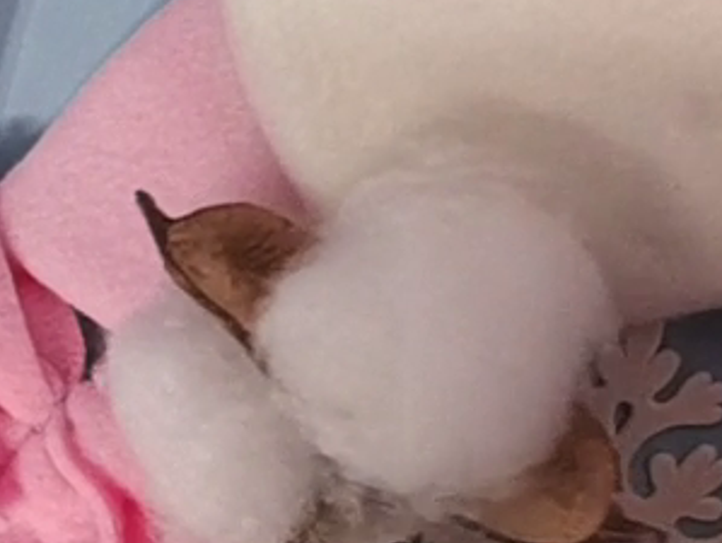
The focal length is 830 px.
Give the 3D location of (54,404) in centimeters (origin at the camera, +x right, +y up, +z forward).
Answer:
(-5.1, -2.3, 13.0)

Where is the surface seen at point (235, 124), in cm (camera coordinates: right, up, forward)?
(-1.8, 2.1, 11.8)

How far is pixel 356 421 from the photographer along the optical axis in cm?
7.9

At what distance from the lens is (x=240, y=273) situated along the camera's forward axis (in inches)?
3.43

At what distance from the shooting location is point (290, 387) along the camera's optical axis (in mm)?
83

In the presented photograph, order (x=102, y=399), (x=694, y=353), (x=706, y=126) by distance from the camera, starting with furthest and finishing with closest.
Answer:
(x=102, y=399) > (x=694, y=353) > (x=706, y=126)

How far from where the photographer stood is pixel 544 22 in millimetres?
72

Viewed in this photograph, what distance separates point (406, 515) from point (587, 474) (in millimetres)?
19

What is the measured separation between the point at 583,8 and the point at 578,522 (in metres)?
0.049

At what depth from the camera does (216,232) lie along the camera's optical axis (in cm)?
8.9

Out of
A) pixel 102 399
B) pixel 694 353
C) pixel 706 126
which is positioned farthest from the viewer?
pixel 102 399

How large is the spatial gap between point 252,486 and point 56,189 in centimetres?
6.7

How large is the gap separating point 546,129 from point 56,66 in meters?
0.099

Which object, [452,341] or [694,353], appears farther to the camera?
[694,353]

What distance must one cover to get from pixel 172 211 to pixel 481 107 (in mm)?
58

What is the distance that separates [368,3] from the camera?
0.079m

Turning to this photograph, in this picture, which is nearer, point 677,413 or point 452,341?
point 452,341

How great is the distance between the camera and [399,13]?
78mm

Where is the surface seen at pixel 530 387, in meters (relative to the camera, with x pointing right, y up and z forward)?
(0.016, -0.011, 0.077)

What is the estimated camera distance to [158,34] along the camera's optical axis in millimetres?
122

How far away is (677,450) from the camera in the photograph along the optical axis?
107 millimetres

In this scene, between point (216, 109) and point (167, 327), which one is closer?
point (167, 327)

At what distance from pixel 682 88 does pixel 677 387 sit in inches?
1.98
